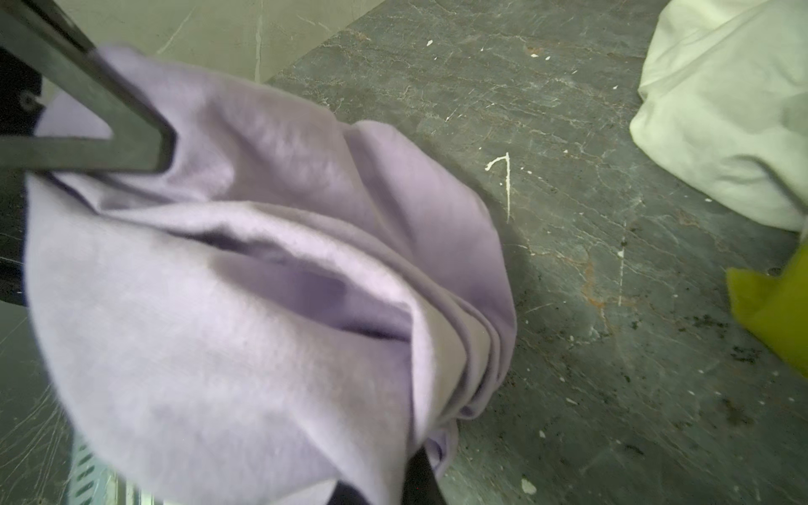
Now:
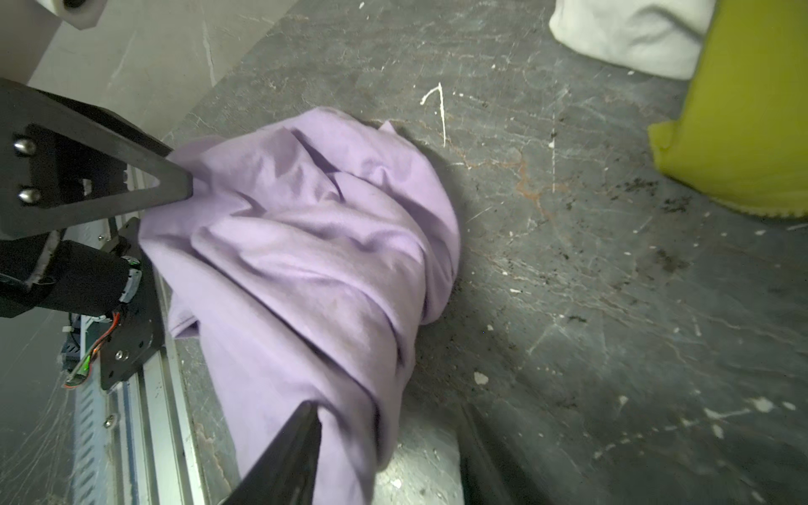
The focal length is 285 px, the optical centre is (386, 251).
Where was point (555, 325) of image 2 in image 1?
[611, 450]
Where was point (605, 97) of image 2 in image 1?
[680, 219]
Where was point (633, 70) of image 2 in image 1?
[711, 198]
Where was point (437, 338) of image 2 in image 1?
[485, 431]
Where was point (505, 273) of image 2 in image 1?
[562, 379]
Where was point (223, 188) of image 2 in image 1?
moved
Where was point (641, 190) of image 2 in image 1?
[710, 329]
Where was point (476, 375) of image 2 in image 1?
[524, 482]
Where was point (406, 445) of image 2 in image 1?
out of view
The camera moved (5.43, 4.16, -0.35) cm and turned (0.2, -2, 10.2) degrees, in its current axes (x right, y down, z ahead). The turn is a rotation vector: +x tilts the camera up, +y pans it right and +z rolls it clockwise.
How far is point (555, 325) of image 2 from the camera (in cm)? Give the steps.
Match in image 1: (611, 450)
Lens distortion: small, but non-square pixels can throw off triangulation
Depth ≈ 15.8 cm
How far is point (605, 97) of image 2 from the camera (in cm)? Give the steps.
Match in image 1: (680, 219)
Lens distortion: small, but non-square pixels can throw off triangulation
Depth ≈ 19.4 cm
